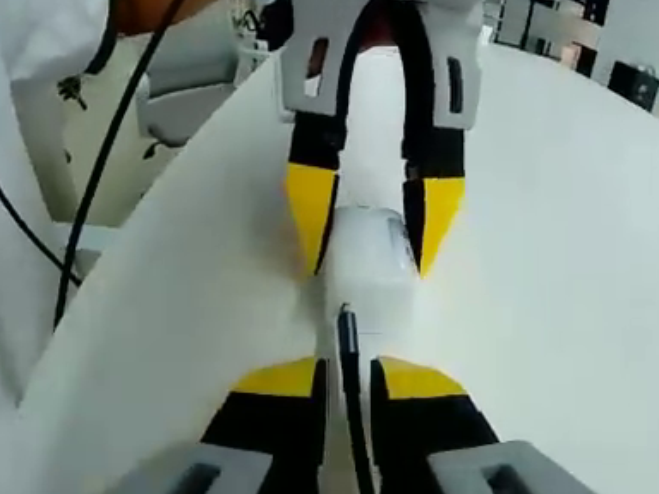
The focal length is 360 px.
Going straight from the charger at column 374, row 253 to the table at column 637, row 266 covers 217 mm.
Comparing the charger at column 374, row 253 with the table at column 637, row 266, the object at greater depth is the table.
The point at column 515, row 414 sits 122 mm from the camera.
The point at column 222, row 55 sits 1362 mm from the camera.
